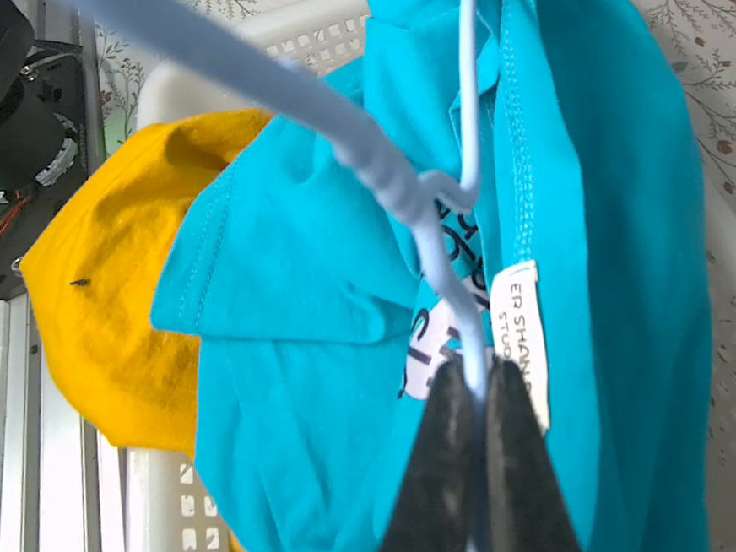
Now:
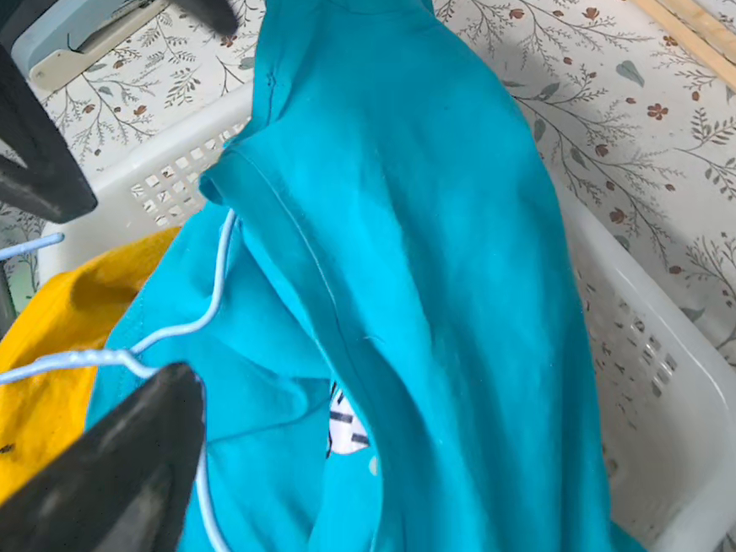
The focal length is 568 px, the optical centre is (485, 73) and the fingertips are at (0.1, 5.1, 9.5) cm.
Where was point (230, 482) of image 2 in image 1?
[291, 389]
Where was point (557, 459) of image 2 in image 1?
[651, 477]
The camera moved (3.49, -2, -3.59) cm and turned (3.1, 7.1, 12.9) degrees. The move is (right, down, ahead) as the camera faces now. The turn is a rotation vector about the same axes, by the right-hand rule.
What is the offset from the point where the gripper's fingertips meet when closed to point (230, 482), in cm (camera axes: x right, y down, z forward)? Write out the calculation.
Match in image 1: (291, 389)
Lens distortion: small
Corrected for the turn = (291, 389) rotated by (-3.1, -7.1, -12.9) degrees = (288, 493)
Disparity in x = 288 − 230 = 58 px
Pixels from centre = 288 − 485 = -197 px
Depth = (focal length × move right − pixels from centre × move ahead) ÷ disparity = (568 × 3.49 − (-197) × (-3.59)) ÷ 58 = (1982.32 − 707.23) ÷ 58 = 1275.09 ÷ 58 = 22.0 cm
Right of the camera ≈ -9.8 cm
Down from the camera ≈ 14.8 cm
Offset = (right, down, depth) − fingertips = (-9.8, 14.8, 22.0) − (0.1, 5.1, 9.5) = (-9.9, 9.7, 12.5) cm
Would closing now pinch that exact spot? no
